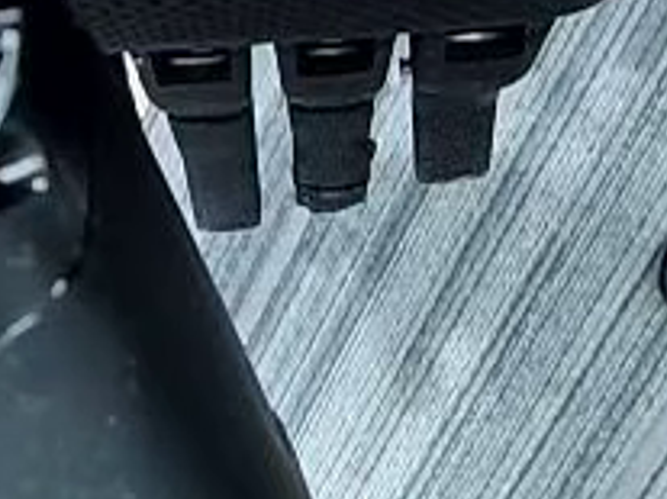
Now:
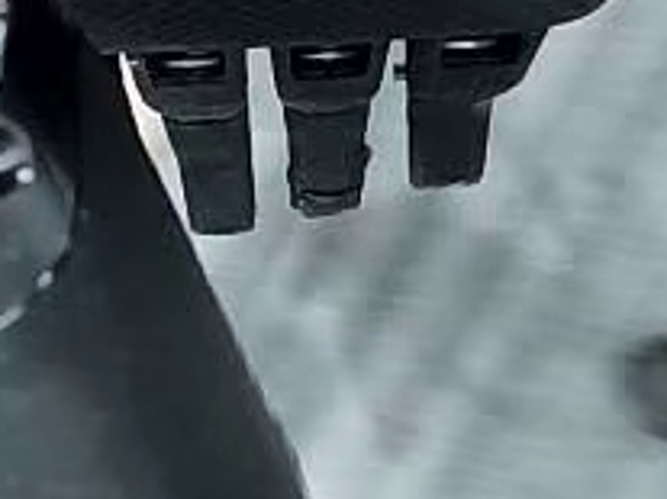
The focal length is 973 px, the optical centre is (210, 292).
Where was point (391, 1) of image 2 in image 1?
on the gripper
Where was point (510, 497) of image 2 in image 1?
[542, 394]
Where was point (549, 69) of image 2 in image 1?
out of view
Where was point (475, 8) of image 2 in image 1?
on the gripper
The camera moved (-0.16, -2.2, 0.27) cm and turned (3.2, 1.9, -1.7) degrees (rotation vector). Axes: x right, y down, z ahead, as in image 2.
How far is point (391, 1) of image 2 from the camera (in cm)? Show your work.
In image 1: it moves with the camera, so can't triangulate
Depth by eye ≈ 6.7 cm
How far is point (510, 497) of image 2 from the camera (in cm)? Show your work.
In image 1: (542, 394)
Lens distortion: small
Corrected for the turn = (542, 394) rotated by (-3.2, -1.9, 1.7) degrees = (505, 457)
Shift in y = 457 - 497 = -40 px
Pixels from centre = 457 - 292 = 165 px
Depth = (focal length × move down - pixels from centre × move ahead) / shift = (973 × (-2.2) - 165 × 0.27) / (-40) = (-2140.6 - 44.55) / (-40) = -2185.15 / (-40) = 54.6 cm
